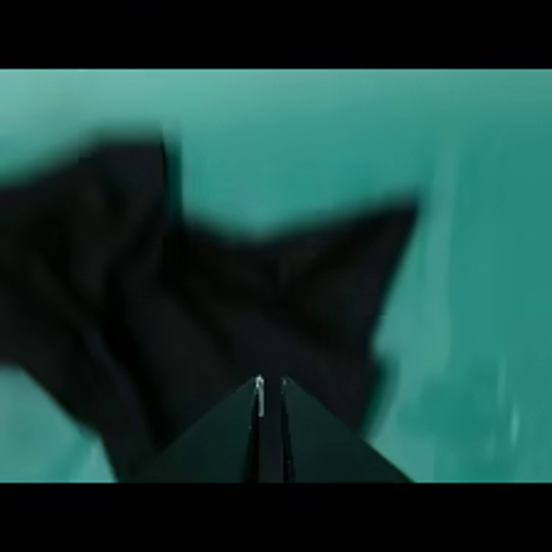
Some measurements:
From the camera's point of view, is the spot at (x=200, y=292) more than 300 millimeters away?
Yes

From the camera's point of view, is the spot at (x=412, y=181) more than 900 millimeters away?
No

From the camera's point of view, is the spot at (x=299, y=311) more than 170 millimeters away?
Yes

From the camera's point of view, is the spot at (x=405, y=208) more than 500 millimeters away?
No

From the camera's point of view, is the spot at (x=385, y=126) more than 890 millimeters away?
No

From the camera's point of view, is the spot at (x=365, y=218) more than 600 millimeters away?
No

